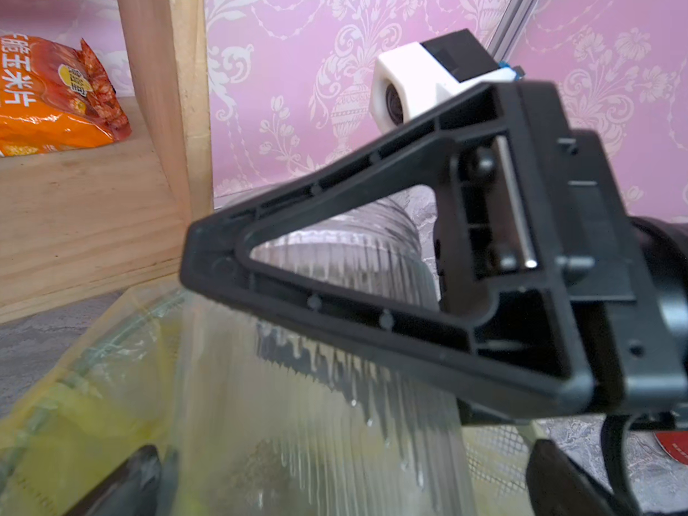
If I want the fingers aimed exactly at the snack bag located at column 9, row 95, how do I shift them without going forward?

left: 23.5 centimetres, up: 6.0 centimetres

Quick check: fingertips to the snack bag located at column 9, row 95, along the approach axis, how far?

approx. 21.4 centimetres

